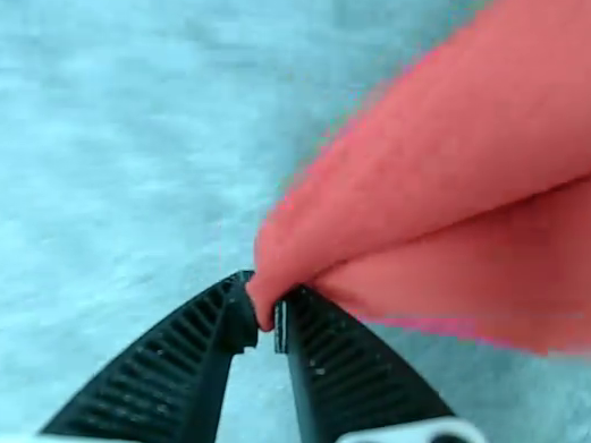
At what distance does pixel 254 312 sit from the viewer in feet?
0.402

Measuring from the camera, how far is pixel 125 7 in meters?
0.131

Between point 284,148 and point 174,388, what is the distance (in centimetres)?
7.8

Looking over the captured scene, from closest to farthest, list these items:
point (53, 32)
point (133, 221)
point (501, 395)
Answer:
point (53, 32), point (133, 221), point (501, 395)

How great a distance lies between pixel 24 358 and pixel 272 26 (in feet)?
0.438

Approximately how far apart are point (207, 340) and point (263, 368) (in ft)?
0.253

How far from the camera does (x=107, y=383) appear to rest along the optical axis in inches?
3.62

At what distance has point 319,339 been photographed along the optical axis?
10.9 cm

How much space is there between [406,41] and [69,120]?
9.5 cm

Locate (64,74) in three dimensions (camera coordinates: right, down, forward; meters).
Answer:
(-0.062, -0.040, 0.137)

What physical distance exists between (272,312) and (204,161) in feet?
0.162

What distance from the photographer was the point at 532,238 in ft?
0.429

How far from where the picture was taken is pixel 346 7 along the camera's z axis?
0.134m

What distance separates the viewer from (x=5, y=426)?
0.595 ft

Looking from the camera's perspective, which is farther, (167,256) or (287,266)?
(167,256)

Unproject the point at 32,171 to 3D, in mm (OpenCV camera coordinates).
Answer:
(-76, -14, 147)

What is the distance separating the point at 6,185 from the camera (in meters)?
0.148

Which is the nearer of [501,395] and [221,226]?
[221,226]

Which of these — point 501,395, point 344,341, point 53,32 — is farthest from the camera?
point 501,395

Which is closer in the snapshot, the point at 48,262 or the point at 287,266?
the point at 287,266

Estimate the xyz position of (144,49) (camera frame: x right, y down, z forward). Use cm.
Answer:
(-4.0, -4.6, 13.5)

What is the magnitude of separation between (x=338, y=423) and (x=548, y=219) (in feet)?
0.256

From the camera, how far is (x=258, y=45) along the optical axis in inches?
5.37
